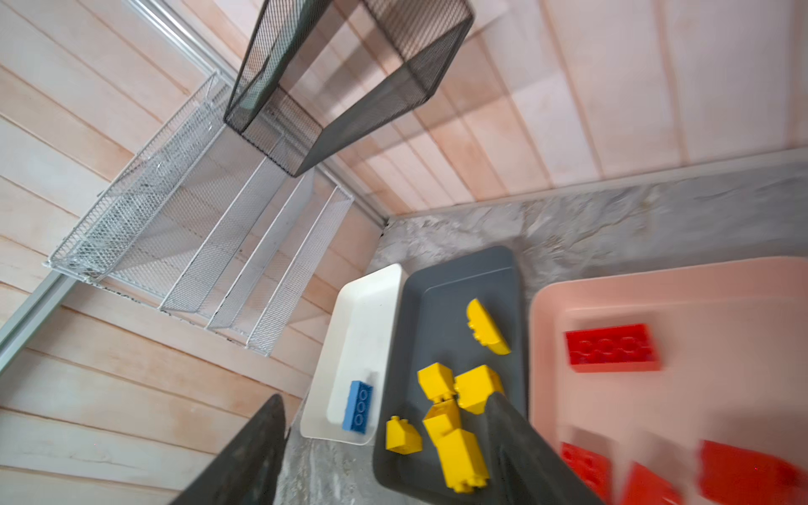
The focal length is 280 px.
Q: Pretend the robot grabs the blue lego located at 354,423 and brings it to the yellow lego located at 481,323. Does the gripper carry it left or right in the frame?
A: right
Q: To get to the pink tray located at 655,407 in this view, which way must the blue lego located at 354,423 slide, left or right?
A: right
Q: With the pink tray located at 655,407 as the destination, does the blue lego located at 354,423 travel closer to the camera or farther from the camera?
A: closer
